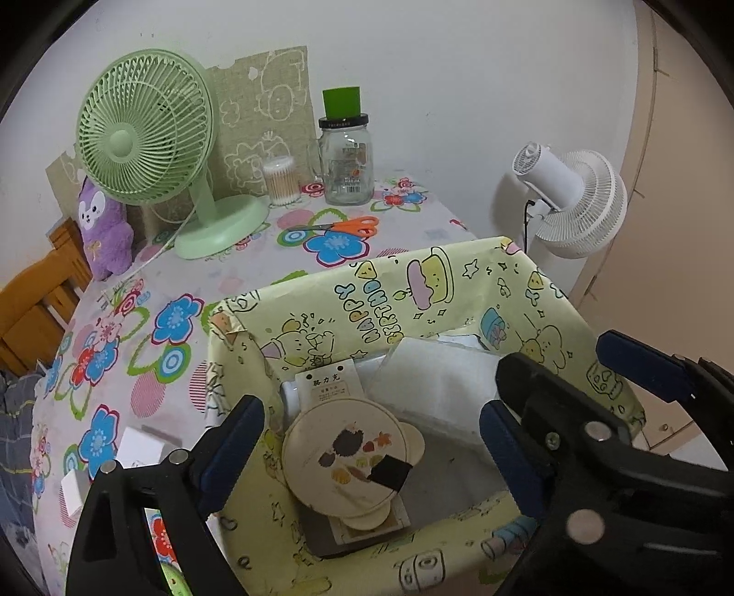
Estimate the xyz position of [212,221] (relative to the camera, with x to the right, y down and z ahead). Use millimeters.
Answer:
(-249, -156, 376)

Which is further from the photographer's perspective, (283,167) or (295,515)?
(283,167)

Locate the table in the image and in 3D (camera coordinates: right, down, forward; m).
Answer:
[138,348], at (-0.275, 0.033, 0.250)

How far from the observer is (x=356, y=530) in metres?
0.124

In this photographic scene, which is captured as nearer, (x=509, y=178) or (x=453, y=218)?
(x=453, y=218)

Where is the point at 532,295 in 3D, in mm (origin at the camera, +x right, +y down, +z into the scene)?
(102, -16, 155)

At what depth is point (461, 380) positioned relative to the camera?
157 mm

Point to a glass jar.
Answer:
[346,164]

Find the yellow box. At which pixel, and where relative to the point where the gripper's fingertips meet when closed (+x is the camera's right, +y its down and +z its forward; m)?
(459, 293), offset (0.062, -0.053, 0.059)

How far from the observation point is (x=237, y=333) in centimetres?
14.5

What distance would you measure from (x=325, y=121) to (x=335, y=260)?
0.676 ft

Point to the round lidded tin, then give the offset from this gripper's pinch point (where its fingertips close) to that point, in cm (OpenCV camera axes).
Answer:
[348, 462], offset (-1.2, 4.3, 1.0)

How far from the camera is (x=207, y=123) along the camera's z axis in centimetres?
21.2

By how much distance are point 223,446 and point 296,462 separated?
0.262 feet

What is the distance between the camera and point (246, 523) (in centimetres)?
8.0

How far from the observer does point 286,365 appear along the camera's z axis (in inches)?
7.42

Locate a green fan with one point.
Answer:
(147, 138)

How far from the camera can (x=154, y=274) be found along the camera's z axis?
0.341 m

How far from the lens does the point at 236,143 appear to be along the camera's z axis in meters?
0.395

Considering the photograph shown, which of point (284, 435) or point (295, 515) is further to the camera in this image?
point (284, 435)

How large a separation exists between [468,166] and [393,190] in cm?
26.5

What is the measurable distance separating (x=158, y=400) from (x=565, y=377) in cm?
33.1
